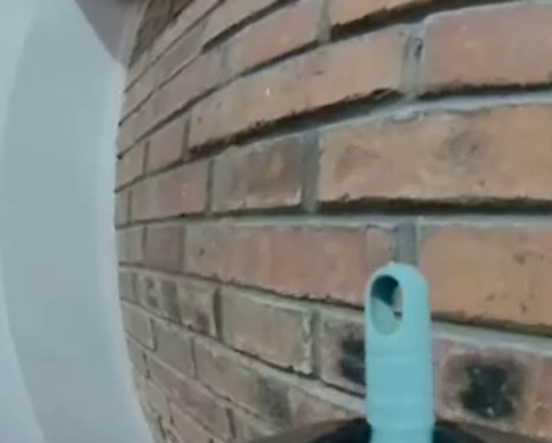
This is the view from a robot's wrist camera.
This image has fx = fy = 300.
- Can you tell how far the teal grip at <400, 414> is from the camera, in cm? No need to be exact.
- Maybe 8 cm.
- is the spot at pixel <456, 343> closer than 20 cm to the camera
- Yes.
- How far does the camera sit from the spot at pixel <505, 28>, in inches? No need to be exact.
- It's 4 in away.
